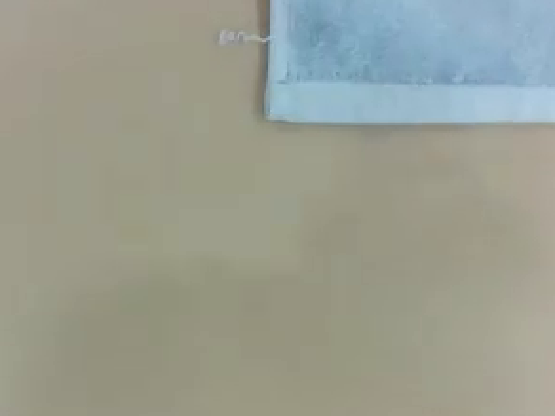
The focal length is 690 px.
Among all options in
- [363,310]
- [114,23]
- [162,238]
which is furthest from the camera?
[363,310]

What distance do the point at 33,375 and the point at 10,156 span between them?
0.111 meters

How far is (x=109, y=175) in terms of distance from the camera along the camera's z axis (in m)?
0.299

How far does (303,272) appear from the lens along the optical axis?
0.339 metres

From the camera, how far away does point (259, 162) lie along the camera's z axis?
316 mm

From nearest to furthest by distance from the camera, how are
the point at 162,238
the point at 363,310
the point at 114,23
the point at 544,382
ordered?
the point at 114,23
the point at 162,238
the point at 363,310
the point at 544,382

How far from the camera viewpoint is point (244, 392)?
352 mm

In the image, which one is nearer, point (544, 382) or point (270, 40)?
point (270, 40)

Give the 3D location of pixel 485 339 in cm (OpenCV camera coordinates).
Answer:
(12.2, 7.4, 38.6)

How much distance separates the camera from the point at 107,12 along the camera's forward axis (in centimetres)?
27.7

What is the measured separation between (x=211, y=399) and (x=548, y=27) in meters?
0.263

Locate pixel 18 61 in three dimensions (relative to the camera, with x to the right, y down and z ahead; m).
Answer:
(-0.108, -0.063, 0.273)

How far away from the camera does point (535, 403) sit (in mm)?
417

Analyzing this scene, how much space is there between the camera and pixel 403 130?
1.085 ft

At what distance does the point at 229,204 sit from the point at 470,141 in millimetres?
128

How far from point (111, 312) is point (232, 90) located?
11.9 cm

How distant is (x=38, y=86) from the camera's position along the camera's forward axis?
279 millimetres

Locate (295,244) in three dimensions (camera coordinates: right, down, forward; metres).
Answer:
(0.009, 0.017, 0.334)

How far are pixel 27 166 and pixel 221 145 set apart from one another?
0.087m

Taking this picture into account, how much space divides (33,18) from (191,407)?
209 mm

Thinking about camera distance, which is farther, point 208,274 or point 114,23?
point 208,274

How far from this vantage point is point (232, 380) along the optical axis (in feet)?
1.143
